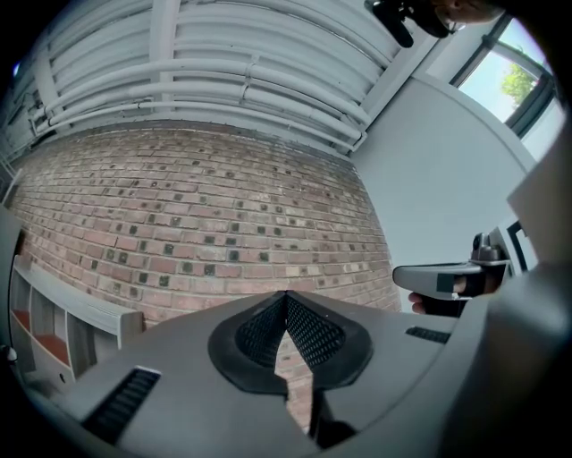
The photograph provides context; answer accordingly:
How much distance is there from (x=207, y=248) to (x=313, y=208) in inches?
21.95

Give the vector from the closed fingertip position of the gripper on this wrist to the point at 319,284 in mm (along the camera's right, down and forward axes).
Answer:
(147, 196, 450)

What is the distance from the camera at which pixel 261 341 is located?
0.217ft

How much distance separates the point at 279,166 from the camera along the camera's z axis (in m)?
0.802

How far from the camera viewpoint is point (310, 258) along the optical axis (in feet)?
1.968

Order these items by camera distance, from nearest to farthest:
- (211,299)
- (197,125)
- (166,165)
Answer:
(211,299) → (166,165) → (197,125)

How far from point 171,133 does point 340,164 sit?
4.499ft

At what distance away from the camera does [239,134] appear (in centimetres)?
82.0

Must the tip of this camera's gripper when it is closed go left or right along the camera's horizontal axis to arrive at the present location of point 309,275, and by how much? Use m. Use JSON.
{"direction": "right", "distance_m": 0.102}

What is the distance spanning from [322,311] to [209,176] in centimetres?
71.6

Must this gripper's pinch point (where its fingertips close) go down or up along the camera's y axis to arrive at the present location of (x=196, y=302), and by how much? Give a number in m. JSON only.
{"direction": "down", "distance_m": 0.198}

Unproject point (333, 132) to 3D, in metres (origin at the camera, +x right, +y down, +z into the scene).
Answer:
(0.446, -0.853, 1.033)

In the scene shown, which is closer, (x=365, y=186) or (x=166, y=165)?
(x=166, y=165)

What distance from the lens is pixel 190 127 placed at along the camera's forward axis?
70.3 centimetres

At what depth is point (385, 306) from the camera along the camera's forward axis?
636mm

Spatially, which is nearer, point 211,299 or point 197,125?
point 211,299

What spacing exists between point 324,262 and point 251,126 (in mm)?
1094

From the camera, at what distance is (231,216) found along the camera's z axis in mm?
549

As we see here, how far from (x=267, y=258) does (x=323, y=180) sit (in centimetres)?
69.0

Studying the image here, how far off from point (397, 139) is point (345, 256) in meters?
1.104

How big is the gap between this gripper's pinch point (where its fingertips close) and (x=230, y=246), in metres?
0.442

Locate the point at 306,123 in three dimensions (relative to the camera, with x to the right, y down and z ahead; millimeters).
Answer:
(177, -836, 929)

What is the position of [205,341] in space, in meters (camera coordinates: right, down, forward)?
(-0.034, 0.049, 0.043)

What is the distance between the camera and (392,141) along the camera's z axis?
86.6cm

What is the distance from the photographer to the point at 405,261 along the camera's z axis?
0.742 meters

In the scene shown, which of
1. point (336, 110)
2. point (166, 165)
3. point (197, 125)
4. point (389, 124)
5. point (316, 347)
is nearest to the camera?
point (316, 347)

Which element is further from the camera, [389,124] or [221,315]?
[389,124]
